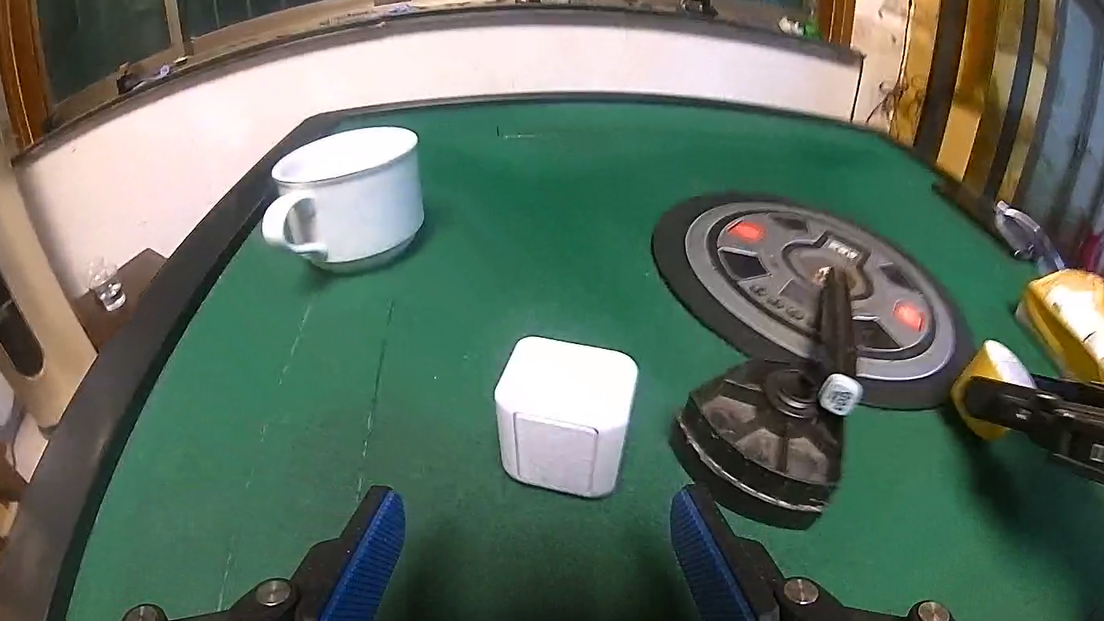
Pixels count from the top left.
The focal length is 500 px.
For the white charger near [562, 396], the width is 3.6cm.
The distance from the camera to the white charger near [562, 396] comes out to 13.3cm.
